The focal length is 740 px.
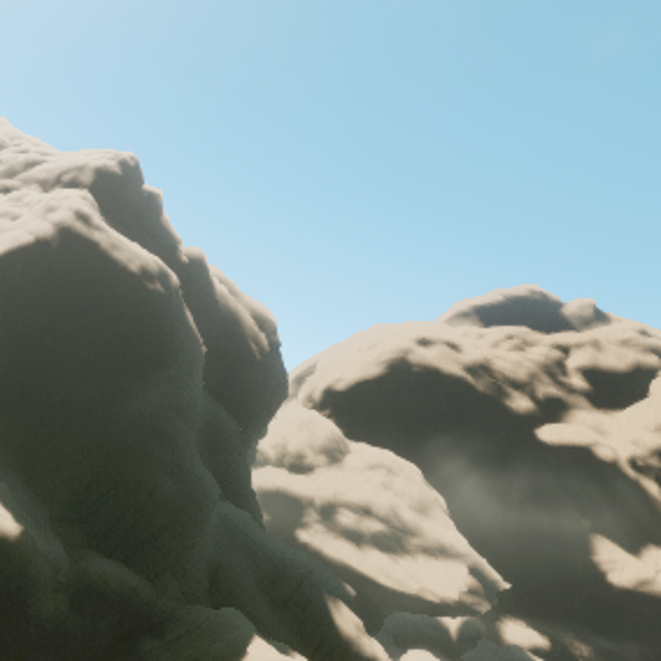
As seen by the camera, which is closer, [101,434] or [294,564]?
[101,434]

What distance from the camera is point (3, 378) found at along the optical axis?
36.5 meters

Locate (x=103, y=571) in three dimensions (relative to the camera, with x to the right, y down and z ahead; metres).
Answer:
(-9.69, 9.88, 32.01)

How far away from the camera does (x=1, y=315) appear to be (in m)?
37.0

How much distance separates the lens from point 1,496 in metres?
27.7

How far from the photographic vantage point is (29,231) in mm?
39443

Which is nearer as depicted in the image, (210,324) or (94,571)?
(94,571)

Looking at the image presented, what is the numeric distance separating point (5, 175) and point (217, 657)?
3701cm

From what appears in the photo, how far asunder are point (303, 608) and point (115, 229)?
26481mm

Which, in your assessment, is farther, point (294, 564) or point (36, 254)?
point (294, 564)

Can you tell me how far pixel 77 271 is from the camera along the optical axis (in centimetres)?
4034

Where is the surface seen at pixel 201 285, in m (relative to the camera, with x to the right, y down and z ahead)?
(-11.49, -4.16, 64.15)

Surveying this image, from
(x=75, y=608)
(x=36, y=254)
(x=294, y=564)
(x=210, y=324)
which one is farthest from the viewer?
(x=210, y=324)

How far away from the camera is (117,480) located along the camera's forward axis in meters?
37.8

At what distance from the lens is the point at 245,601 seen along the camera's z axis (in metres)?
43.2

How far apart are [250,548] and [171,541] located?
12.1m

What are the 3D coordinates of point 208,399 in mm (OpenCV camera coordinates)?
(-9584, 4933, 57310)

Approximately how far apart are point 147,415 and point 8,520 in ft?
57.2

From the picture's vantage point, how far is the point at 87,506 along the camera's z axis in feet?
120

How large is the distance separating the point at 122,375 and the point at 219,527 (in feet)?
39.6

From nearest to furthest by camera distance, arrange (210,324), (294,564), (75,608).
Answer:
(75,608) → (294,564) → (210,324)

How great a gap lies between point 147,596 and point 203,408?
23.1 m

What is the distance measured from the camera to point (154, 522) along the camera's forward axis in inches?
1438
